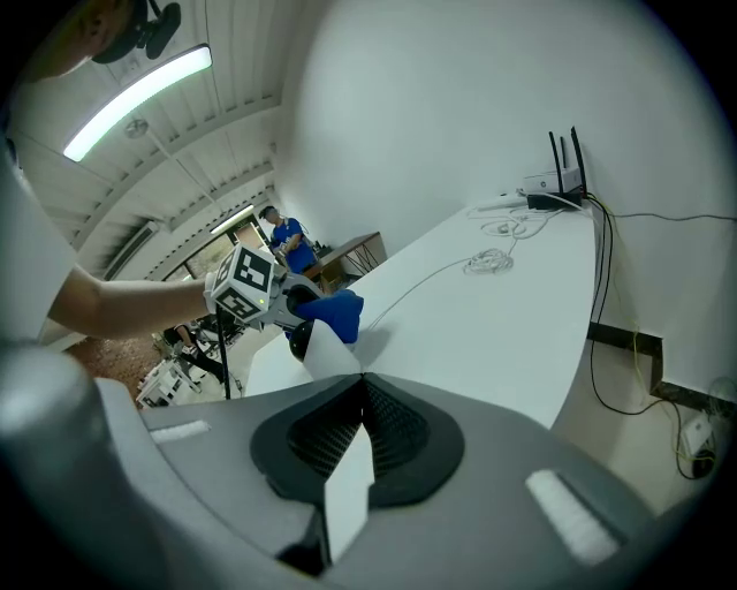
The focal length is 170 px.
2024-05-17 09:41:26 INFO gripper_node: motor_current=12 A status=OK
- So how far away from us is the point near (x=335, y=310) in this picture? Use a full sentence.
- The z-distance from the camera to the point near (x=335, y=310) is 277 millimetres.
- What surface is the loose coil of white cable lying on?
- A long white table against a wall.
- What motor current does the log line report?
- The log line reports a motor current of 12 A.
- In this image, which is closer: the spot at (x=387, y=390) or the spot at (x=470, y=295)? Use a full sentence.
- Of the spot at (x=387, y=390) and the spot at (x=470, y=295), the camera is closer to the spot at (x=387, y=390).
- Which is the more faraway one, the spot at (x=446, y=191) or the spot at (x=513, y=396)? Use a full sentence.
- As for the spot at (x=446, y=191) and the spot at (x=513, y=396), the farther away is the spot at (x=446, y=191).
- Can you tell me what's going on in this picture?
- A fisheye view over a grey gripper shows someone using another gripper with black-and-white markers to hold something blue beside a white table, with other people in the background.
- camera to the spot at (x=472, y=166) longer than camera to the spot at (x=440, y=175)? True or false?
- False.
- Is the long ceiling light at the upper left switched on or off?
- The ceiling light is switched on.
